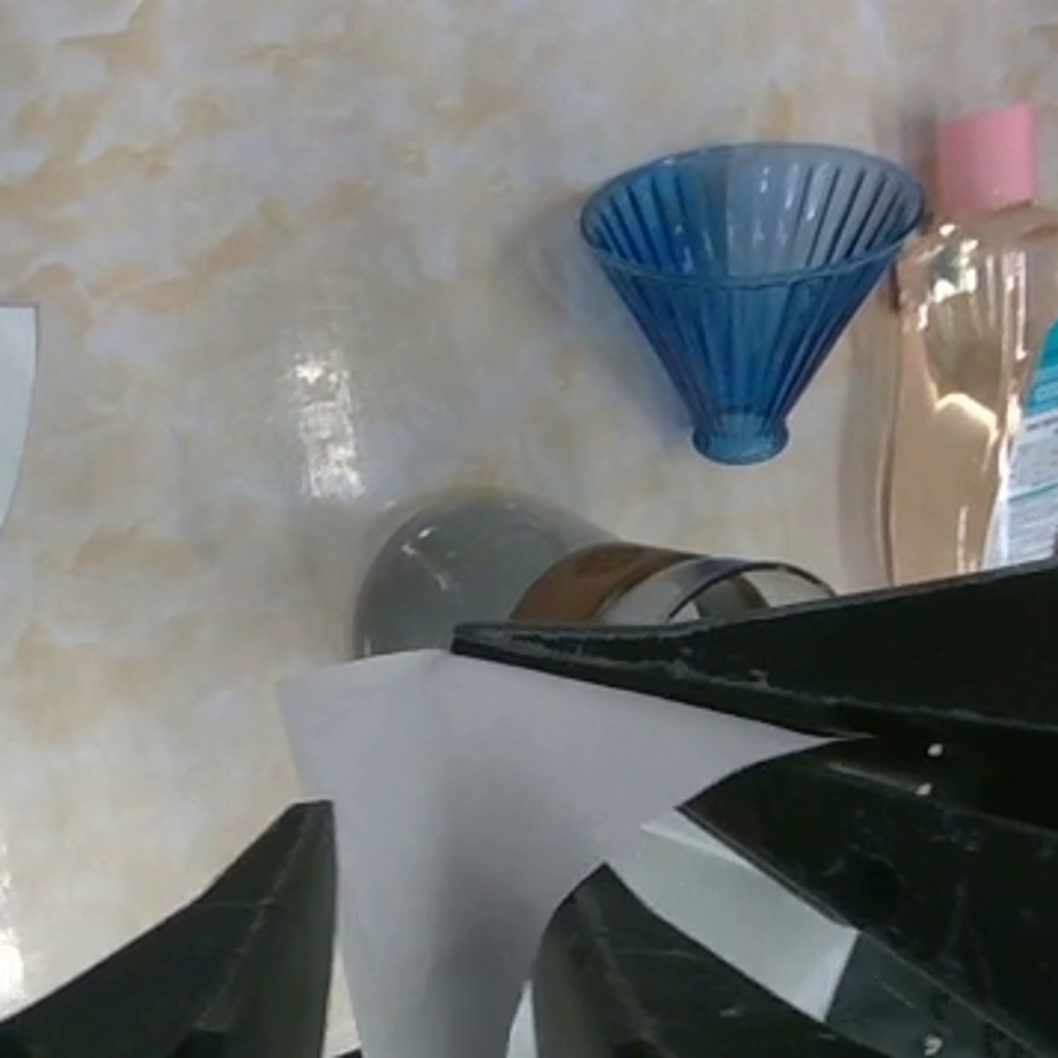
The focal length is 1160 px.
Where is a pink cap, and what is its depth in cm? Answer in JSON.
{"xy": [985, 149], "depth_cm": 37.8}
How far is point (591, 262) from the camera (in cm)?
36.3
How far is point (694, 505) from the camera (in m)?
0.40
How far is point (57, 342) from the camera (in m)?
0.30
